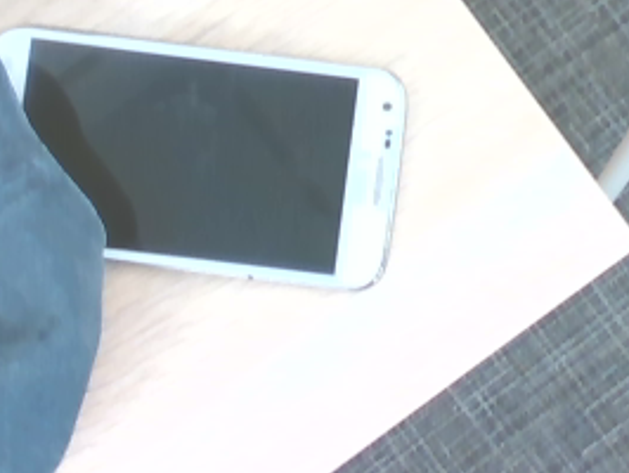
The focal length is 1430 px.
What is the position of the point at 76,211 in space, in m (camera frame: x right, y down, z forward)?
(-0.065, -0.007, 0.401)

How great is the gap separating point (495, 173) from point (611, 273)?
2.337ft

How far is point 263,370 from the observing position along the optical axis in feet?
1.434

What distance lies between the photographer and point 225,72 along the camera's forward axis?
0.431m

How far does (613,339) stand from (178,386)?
0.730m

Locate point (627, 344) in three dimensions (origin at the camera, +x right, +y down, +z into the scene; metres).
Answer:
(0.245, 0.085, 1.115)

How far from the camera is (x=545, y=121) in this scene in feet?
1.395

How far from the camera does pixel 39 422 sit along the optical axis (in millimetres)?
391

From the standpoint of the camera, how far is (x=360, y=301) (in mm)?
434

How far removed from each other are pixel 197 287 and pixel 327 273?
0.132ft

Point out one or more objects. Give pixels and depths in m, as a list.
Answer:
- white phone (214, 152): 0.432 m

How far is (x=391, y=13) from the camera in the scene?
0.431m

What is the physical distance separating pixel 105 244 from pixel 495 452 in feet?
2.424

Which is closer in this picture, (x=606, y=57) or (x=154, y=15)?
(x=154, y=15)

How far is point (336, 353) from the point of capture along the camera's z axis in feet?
1.425

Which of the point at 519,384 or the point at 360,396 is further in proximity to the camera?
the point at 519,384

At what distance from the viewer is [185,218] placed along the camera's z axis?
0.433m
